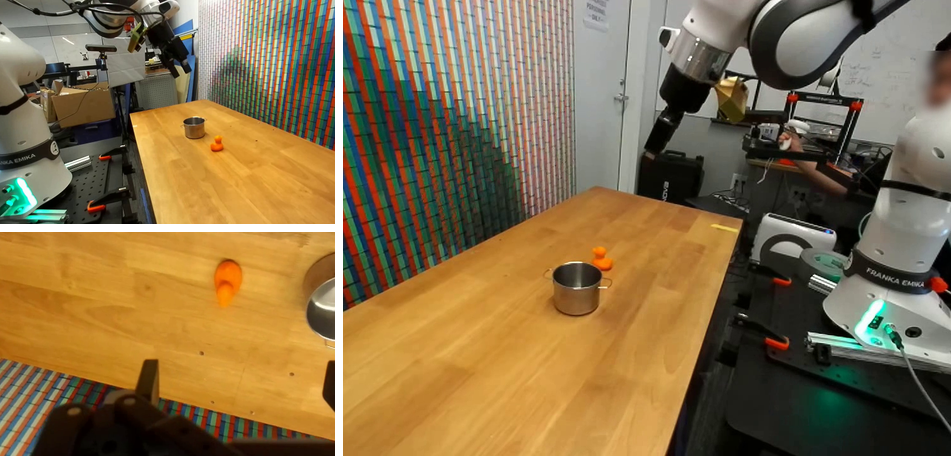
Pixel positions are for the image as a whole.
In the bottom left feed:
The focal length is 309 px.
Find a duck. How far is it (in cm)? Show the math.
Location: (229, 276)
Edge pixels: (227, 259), (227, 305)
Apparent size = 305 − 259 = 46 px
Real size ≈ 6.3 cm
Distance from the camera = focal length × real size / apparent size = 309 × 6.3 / 46 = 42.3 cm
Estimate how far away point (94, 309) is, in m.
0.547
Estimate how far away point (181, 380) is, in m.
0.617
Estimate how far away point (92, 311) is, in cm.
55.3
